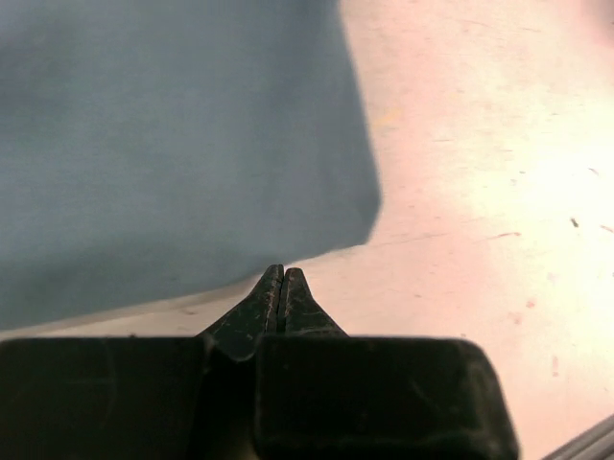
Q1. The point at <432, 242> closer than the point at <285, 159>?
A1. Nope

Q2. how far the point at <432, 242> from the point at <424, 59>
A2. 10.5 cm

Q3. Compute the depth of the point at <424, 59> in camera coordinates.
A3. 21.4 cm

Q4. Find which of the point at <581, 168> and the point at <458, 151> lies farther from the camera.
A4. The point at <581, 168>

Q5. Where along the depth axis is the point at <431, 198>, counting from the camera?
A5. 21.5 cm

Q6. Estimate the distance from the camera to the point at <315, 147>.
A6. 18.1 cm

Q7. Between the point at <458, 151> and the point at <431, 198>, what's the distance?
A7. 3.6 cm

